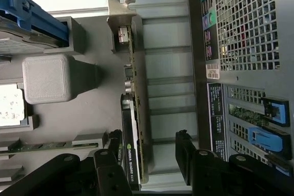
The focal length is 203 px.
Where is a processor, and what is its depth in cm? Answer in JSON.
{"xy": [6, 103], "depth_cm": 24.0}
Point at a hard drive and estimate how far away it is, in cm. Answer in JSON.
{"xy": [6, 32], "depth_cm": 13.4}
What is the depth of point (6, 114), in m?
0.241
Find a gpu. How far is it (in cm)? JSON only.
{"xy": [135, 103], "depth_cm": 18.5}
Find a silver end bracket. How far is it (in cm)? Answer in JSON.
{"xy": [123, 13], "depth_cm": 13.9}
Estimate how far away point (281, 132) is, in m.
0.124
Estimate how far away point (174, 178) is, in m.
0.267
